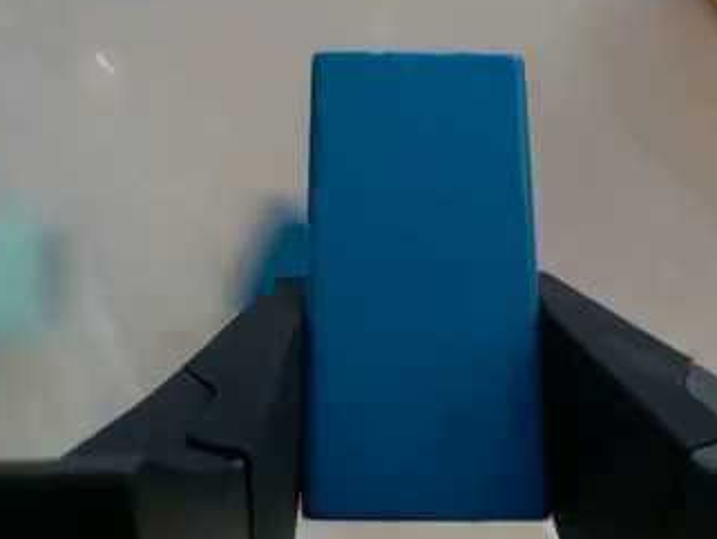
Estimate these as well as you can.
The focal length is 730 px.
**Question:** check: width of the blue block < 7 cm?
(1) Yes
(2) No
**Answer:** (1)

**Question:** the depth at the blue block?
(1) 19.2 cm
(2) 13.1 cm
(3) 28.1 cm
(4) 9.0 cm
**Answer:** (4)

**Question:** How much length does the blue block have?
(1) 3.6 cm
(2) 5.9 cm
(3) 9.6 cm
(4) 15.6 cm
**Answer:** (2)

